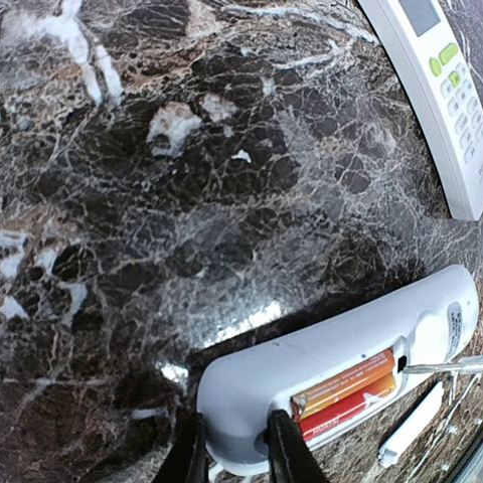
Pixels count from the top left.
When the wrist drifts right in the image from above the orange battery seen at (310, 401), is it going away from or toward the white remote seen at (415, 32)?
Toward
Which way, left or right in the camera's view, would the orange battery seen at (310, 401) move if kicked on the side turned away from the white remote?
Right
